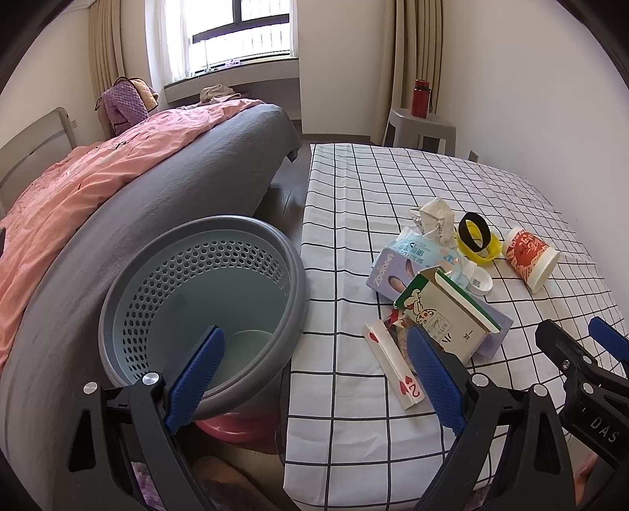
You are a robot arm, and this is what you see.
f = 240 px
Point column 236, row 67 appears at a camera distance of 59.7 inches.
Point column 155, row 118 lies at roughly 35.2 inches from the camera.
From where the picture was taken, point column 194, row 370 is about 3.0 inches away.
